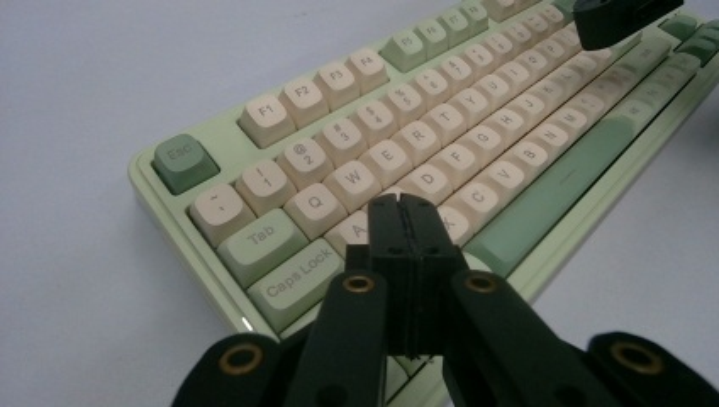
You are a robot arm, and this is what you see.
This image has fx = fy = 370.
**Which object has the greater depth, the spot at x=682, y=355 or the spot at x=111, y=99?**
The spot at x=111, y=99.

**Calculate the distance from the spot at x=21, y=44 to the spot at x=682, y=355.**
Around 0.377 m.

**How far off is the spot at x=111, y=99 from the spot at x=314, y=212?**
Around 0.151 m.

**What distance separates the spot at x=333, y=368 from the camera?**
Around 0.051 m.

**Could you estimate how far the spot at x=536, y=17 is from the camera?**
Around 0.221 m.

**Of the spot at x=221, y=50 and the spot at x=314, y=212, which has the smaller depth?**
The spot at x=314, y=212.

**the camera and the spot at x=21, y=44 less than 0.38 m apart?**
Yep.

